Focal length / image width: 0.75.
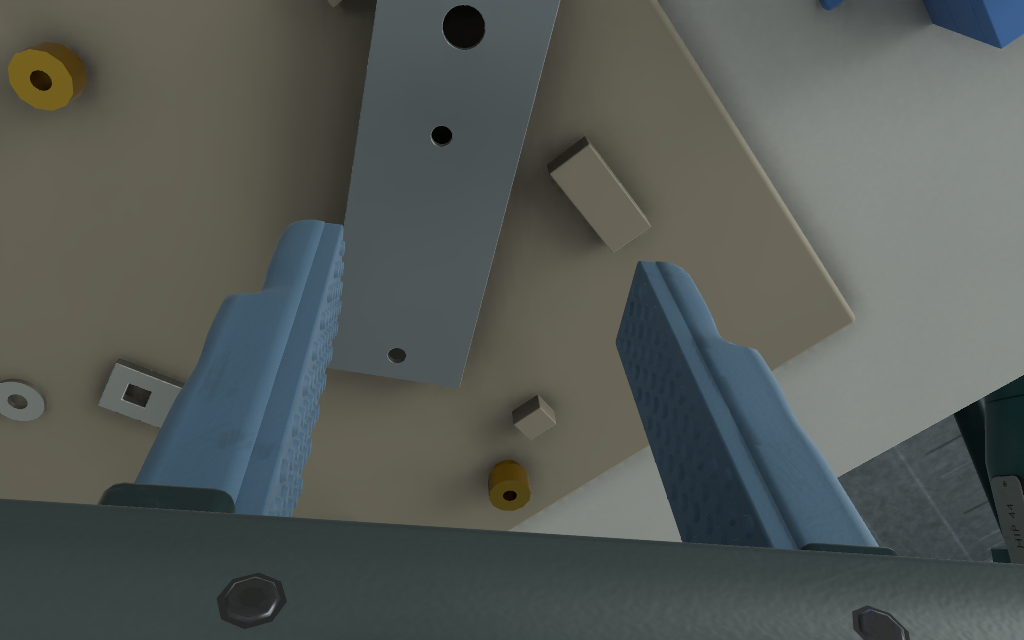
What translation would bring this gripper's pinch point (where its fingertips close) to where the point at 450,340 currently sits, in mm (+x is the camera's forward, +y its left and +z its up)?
(68, 13, -12)

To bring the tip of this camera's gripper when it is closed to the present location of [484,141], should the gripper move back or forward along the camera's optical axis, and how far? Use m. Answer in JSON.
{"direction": "forward", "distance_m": 0.039}

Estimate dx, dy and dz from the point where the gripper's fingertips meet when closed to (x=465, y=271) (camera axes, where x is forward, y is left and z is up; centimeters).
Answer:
(5.7, 0.8, 0.7)

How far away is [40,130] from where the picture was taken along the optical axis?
7.69 inches

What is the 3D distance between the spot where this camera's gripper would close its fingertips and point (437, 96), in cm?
5.8

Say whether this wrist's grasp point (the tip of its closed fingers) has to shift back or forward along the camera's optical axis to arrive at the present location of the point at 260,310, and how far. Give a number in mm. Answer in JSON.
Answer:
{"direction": "back", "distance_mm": 40}

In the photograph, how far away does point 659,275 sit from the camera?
0.480 feet

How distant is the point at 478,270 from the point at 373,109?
0.050 meters

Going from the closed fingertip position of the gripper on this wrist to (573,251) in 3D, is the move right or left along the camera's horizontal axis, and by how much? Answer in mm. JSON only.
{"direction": "right", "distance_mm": 23}

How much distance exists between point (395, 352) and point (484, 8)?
0.340 ft

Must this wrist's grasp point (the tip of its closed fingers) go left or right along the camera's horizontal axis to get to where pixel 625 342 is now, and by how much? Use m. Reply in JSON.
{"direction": "right", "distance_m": 0.027}

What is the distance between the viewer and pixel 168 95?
19.3 cm

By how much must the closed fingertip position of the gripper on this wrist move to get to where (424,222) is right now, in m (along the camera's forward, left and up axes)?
(0.049, 0.018, 0.019)

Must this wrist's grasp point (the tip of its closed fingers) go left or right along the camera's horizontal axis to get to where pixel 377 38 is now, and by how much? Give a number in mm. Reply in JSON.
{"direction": "left", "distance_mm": 26}

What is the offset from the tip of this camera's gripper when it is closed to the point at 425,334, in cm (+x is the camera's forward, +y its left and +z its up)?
(6.7, 2.0, -1.1)

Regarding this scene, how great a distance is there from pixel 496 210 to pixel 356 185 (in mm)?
36

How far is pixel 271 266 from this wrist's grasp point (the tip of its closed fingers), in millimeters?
43

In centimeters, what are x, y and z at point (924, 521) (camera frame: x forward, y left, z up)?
(146.7, -78.1, -38.2)

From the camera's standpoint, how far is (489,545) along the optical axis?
0.065 m

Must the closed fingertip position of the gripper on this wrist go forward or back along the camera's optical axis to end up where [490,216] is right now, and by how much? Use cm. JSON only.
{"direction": "forward", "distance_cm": 4.9}
